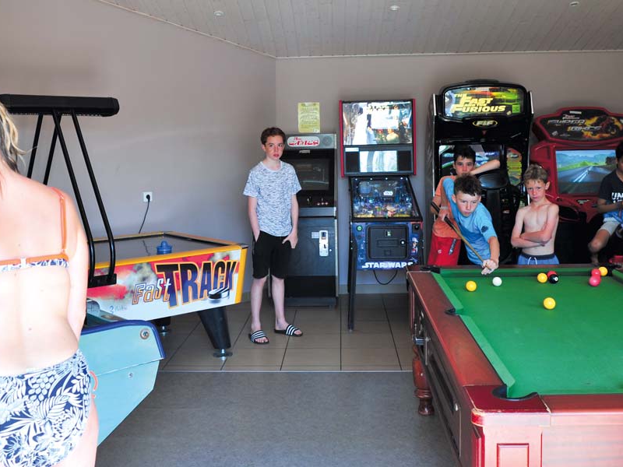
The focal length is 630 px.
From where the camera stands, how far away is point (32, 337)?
51.2 inches

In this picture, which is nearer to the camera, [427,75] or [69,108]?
[69,108]

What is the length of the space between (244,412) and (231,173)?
2.77m

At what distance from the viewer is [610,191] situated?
180 inches

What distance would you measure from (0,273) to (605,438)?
50.9 inches

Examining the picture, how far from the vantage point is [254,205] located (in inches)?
160

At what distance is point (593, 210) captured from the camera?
4.80m

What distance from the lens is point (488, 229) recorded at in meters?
3.47

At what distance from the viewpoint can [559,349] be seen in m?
1.81

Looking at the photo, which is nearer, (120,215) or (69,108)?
(69,108)

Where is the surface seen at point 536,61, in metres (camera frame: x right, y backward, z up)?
(1.98, -5.54, 1.52)

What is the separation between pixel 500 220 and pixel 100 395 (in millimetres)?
3519

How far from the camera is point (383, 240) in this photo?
179 inches

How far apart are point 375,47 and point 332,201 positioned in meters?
1.46

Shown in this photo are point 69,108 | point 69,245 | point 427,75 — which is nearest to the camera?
point 69,245

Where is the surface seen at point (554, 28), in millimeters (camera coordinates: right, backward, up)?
(1933, -5011, 1636)

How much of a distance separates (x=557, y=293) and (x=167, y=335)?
2.72m

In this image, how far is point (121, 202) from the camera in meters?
4.54

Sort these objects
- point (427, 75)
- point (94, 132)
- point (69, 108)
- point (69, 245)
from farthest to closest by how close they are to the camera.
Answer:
point (427, 75) > point (94, 132) > point (69, 108) > point (69, 245)

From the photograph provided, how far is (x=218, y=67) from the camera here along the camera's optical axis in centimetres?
516

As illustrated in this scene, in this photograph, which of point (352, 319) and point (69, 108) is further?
point (352, 319)

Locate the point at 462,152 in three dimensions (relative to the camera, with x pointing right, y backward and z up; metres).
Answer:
(1.03, -4.27, 0.55)

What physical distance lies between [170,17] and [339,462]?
356 cm
